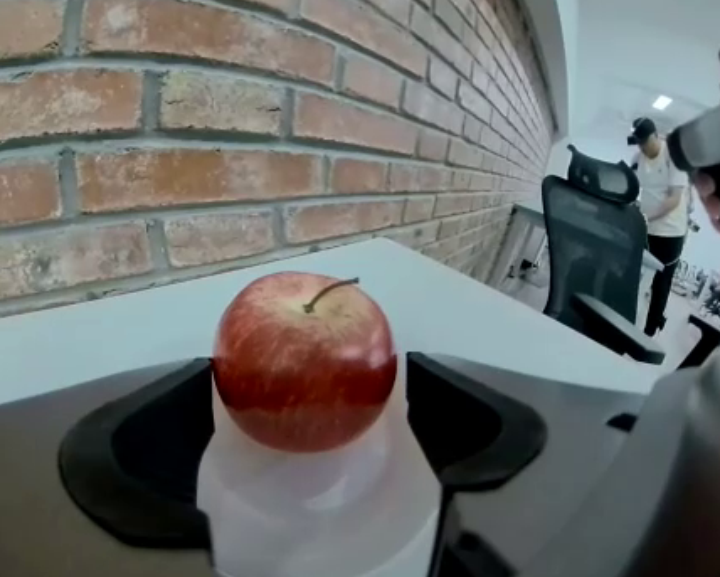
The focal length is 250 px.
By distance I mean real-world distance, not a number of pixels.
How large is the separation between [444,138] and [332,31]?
0.307 m

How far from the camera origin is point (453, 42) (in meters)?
0.315

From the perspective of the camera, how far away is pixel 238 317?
78mm

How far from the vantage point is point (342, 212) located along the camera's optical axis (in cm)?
31.1

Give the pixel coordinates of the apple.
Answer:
(303, 359)

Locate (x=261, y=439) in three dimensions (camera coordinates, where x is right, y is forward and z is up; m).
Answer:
(-0.031, 0.078, -0.053)

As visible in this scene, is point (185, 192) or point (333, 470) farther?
point (185, 192)

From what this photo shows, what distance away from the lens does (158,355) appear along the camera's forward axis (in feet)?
0.439

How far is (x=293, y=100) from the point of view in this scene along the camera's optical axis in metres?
0.189

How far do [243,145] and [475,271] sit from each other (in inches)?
42.52

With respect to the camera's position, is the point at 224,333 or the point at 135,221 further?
the point at 135,221

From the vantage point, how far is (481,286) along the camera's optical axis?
31.2 cm

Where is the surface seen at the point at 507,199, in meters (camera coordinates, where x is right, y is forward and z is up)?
(0.668, 1.035, 0.372)

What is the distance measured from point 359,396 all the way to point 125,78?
0.229 m

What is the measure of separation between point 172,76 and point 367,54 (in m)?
0.217

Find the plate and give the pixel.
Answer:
(318,540)

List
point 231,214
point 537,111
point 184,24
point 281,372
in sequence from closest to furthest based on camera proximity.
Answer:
point 281,372 → point 184,24 → point 231,214 → point 537,111

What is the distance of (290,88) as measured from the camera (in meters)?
0.181

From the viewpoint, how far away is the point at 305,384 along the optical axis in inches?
2.76
